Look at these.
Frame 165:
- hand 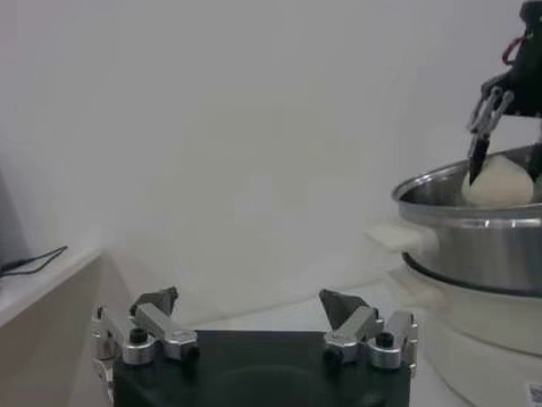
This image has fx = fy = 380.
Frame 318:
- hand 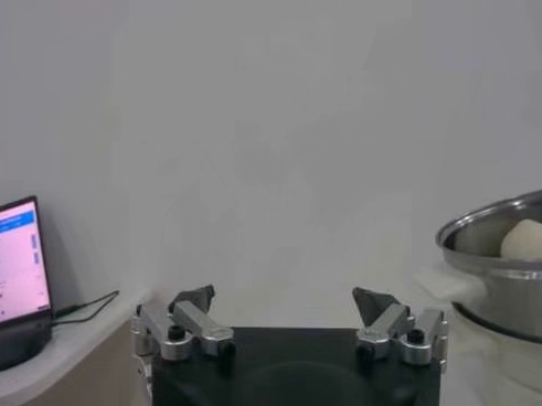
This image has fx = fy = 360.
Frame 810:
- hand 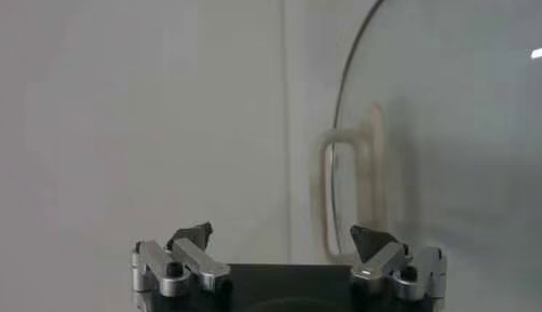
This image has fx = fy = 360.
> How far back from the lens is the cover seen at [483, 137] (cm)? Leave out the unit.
19.0
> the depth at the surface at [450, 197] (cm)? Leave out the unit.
21.8
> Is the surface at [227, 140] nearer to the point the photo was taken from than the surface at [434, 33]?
nope
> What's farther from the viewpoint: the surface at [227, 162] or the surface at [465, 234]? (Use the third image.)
surface at [227, 162]
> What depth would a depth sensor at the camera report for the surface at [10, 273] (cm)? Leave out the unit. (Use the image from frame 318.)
73.6
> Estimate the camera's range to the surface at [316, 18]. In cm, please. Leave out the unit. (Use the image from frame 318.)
68.2
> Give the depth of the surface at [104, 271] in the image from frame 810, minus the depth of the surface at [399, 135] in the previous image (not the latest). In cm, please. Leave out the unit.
-9.6
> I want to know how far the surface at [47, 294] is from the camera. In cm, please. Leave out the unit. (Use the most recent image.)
57.6
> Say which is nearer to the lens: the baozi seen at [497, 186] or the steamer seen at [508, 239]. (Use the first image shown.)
steamer
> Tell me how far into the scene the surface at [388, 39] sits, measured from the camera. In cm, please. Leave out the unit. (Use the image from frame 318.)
67.0
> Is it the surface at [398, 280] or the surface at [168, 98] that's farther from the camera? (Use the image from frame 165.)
surface at [168, 98]
